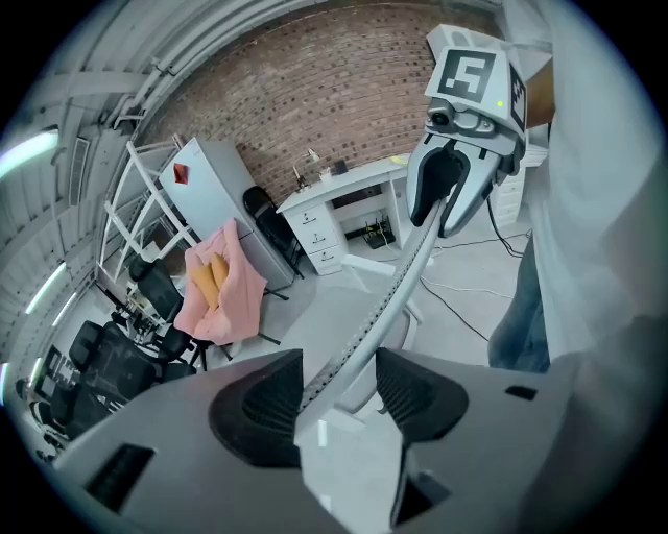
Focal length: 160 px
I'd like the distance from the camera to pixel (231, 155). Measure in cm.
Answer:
104.9 centimetres
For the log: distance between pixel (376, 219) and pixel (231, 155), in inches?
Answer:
62.2 inches
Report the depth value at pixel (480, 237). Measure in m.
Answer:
1.136 metres
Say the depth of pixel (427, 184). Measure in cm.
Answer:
15.8 centimetres
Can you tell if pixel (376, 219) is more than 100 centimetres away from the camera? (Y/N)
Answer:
Y
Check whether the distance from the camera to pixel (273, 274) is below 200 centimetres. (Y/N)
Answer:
Y
